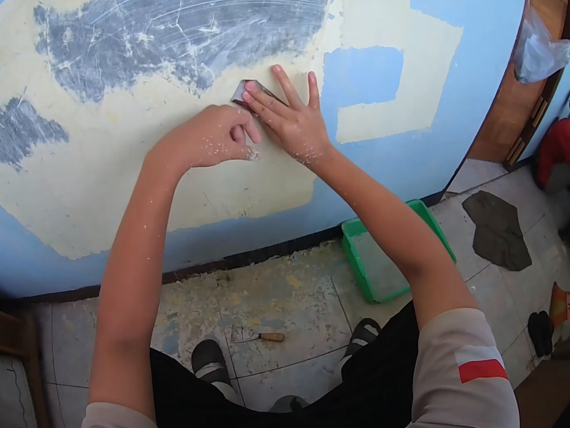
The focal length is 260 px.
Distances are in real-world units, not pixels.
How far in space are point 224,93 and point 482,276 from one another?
1.200 meters

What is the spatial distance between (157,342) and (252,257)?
468mm

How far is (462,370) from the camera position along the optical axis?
0.159m

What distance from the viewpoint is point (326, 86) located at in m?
0.425

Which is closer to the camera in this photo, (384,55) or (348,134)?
(384,55)

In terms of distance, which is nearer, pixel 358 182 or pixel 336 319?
pixel 358 182

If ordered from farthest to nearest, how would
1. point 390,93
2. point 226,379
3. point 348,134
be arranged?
point 226,379
point 348,134
point 390,93

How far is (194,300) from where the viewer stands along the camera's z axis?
2.752 feet

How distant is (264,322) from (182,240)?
0.389 meters

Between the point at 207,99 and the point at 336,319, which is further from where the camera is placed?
the point at 336,319

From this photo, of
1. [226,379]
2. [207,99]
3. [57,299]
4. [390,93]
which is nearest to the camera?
[207,99]

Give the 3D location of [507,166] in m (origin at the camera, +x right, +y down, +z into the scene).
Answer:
(1.686, -0.325, 1.354)

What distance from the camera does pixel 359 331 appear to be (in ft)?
2.506

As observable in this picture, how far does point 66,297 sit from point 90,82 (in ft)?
3.167

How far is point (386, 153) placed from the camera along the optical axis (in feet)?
2.143

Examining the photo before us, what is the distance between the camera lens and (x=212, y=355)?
27.42 inches

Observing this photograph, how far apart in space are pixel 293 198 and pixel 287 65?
0.362 m

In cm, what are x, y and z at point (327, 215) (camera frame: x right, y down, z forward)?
(13.5, 0.4, 80.5)

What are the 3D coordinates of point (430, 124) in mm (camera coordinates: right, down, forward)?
(413, -244, 607)

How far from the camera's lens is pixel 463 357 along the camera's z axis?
0.171 metres

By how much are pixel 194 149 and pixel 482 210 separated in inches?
57.41

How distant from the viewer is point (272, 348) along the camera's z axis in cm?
76.3

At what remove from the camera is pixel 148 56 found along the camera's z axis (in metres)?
0.276
